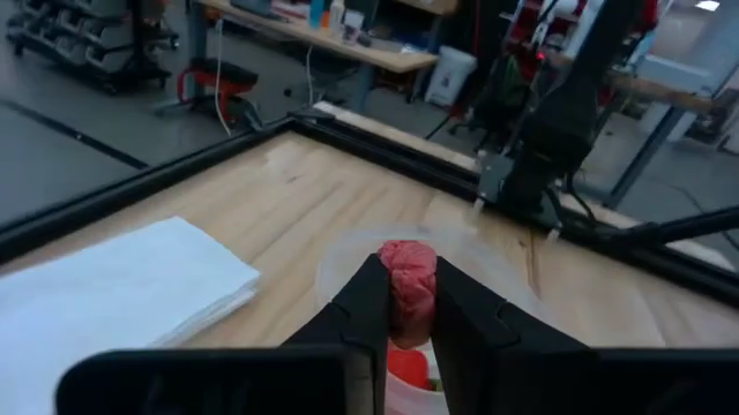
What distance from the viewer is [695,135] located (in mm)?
4684

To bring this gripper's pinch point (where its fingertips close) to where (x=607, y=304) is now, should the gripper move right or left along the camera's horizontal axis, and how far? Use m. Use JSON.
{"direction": "right", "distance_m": 0.252}

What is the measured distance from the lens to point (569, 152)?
1.531 ft

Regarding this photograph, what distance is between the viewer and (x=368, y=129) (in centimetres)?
66.6

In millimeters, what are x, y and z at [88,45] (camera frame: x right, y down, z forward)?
(-1776, -1039, 2317)

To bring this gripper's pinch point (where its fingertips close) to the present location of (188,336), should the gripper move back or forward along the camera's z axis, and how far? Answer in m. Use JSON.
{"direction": "forward", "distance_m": 0.138}

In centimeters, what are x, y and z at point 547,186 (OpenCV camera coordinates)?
(24.0, -3.4, 50.9)

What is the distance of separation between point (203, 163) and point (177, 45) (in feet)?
12.374

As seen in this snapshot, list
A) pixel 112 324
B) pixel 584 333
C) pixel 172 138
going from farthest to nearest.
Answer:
1. pixel 172 138
2. pixel 584 333
3. pixel 112 324

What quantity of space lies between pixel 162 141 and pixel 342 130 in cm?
188.3

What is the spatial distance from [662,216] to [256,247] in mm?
3339

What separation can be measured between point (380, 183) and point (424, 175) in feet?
0.252

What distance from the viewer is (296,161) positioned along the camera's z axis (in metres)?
0.503

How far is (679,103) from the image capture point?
5.708ft

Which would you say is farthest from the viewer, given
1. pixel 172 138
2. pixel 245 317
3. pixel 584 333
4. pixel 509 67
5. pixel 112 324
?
pixel 509 67

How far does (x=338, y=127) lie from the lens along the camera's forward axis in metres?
0.618

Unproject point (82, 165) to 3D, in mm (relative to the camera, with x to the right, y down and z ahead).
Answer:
(-1348, -213, 1723)

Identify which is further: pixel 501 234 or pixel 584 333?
pixel 501 234

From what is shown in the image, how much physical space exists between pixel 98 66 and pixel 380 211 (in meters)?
2.696

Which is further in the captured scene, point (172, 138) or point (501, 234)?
point (172, 138)

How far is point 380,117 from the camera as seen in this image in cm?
338.6

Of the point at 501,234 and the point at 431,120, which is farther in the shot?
the point at 431,120

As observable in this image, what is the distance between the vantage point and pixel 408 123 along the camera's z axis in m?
3.397

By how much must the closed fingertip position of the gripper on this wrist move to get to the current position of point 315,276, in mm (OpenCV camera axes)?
(-60, 38, 221)

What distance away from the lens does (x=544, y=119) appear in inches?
17.99

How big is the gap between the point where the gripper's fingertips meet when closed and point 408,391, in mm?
136

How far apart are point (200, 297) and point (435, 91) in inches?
167.47
